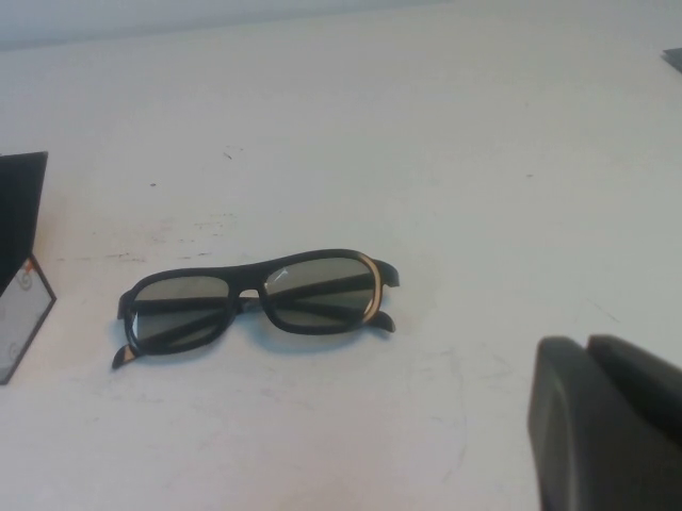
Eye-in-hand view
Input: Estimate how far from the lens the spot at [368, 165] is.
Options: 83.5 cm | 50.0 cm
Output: 50.0 cm
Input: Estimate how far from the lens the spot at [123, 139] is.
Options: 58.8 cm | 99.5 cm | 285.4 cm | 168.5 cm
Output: 58.8 cm
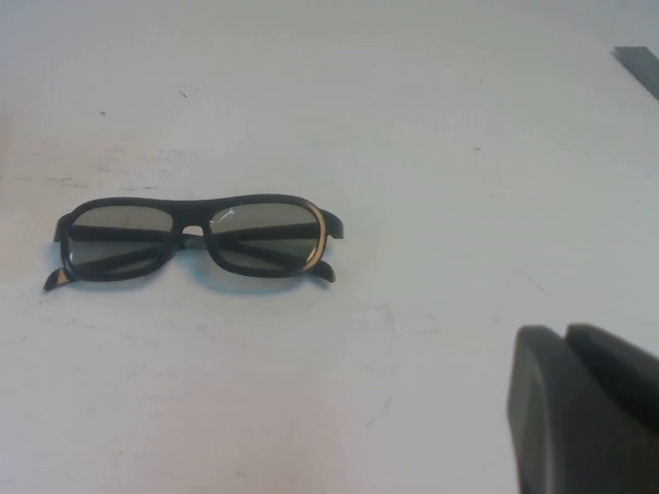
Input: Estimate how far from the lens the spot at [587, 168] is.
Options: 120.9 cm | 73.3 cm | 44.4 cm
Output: 44.4 cm
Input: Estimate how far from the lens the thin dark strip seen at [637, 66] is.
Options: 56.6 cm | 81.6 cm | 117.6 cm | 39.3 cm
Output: 56.6 cm
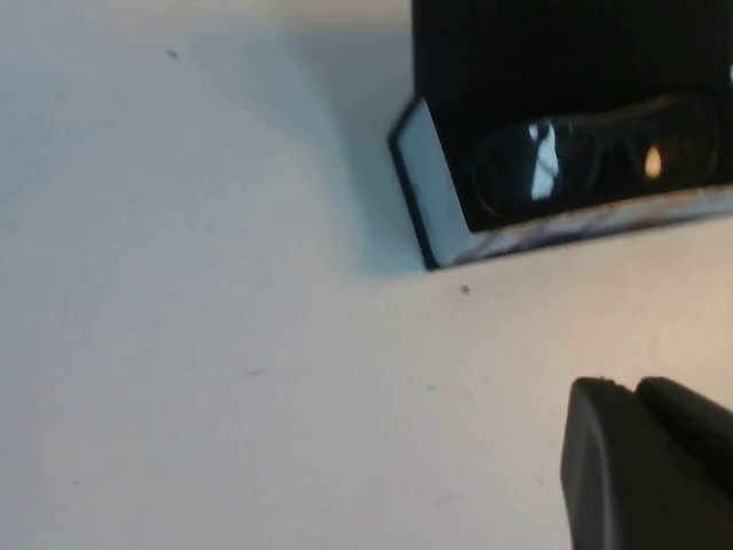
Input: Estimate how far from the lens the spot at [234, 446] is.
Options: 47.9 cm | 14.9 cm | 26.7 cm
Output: 26.7 cm
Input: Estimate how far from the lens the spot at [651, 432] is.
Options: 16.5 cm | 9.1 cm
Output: 9.1 cm
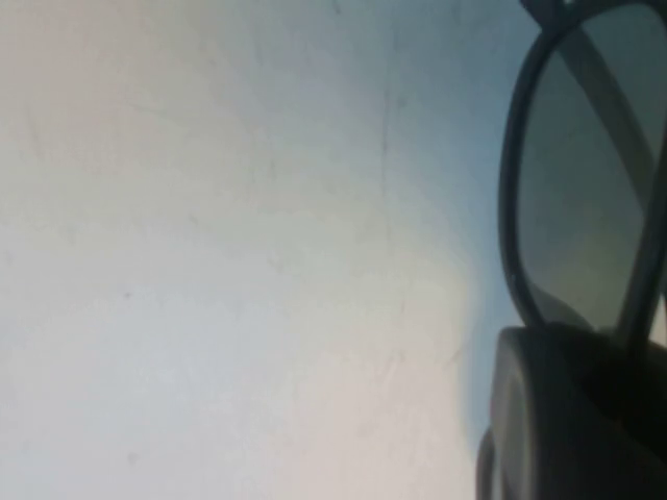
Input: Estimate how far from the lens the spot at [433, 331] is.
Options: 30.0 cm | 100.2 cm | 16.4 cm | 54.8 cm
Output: 16.4 cm
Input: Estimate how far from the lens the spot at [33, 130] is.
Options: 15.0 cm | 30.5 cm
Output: 15.0 cm
